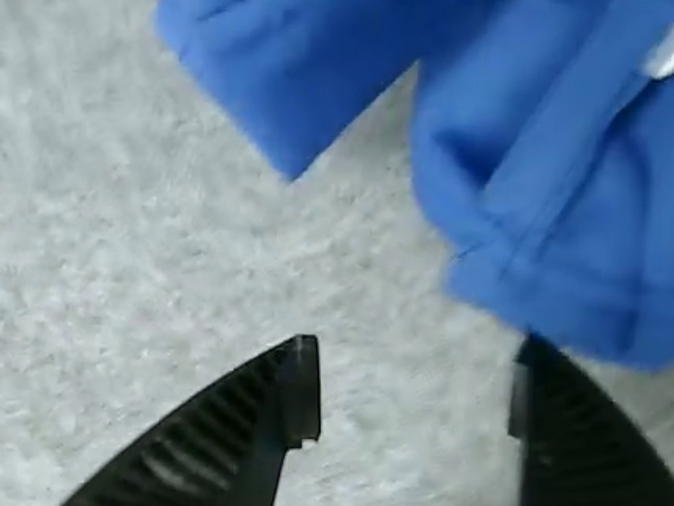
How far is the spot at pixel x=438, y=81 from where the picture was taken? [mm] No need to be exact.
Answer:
~177 mm
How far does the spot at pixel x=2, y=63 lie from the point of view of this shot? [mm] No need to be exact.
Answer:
~189 mm
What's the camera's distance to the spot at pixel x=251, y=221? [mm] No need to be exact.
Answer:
~207 mm
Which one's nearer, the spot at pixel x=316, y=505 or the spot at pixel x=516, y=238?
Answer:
the spot at pixel x=516, y=238
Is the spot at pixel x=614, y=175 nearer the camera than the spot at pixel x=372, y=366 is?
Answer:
yep
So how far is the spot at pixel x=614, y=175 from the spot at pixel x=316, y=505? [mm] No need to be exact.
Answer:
~155 mm
